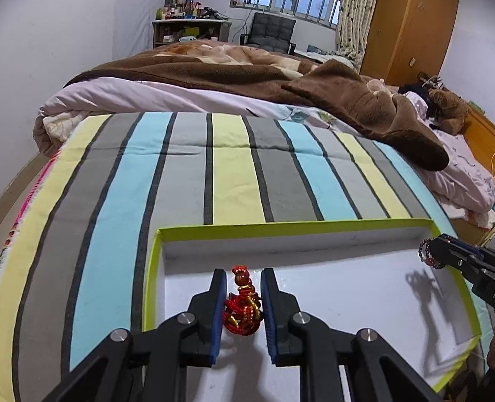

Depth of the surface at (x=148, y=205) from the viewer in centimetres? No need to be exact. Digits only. 18
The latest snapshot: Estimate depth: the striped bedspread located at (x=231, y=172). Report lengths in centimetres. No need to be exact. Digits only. 23
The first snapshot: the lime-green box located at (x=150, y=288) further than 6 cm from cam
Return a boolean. True
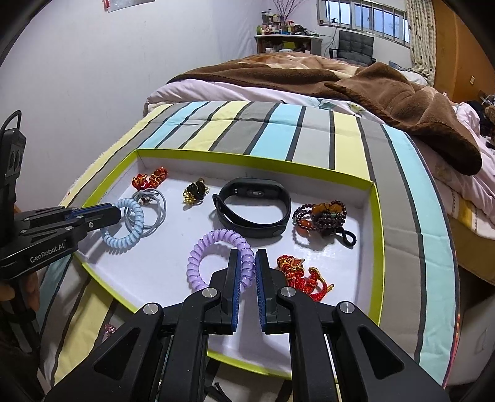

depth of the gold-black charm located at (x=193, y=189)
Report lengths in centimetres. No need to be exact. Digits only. 18
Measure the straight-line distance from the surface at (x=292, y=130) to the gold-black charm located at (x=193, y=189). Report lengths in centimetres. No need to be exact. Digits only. 17
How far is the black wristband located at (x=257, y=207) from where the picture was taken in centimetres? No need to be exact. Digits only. 17
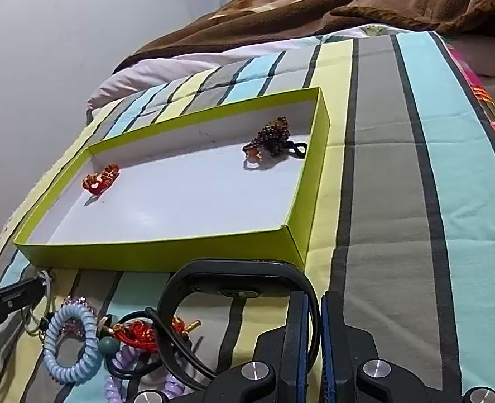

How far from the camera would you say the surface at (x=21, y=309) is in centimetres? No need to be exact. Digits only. 25
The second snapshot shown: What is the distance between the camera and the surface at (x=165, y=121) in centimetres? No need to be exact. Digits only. 33
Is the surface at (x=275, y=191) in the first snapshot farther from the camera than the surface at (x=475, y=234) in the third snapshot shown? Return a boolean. True
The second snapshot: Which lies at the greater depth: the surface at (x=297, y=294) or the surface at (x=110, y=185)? surface at (x=110, y=185)
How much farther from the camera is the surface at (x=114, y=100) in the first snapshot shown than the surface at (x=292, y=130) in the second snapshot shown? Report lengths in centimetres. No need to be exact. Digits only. 15
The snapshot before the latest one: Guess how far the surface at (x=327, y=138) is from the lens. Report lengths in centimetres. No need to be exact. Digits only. 24
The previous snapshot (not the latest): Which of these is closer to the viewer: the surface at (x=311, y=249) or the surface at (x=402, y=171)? surface at (x=311, y=249)
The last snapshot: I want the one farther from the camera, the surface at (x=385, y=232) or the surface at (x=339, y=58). surface at (x=339, y=58)
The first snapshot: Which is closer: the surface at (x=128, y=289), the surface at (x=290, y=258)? surface at (x=128, y=289)
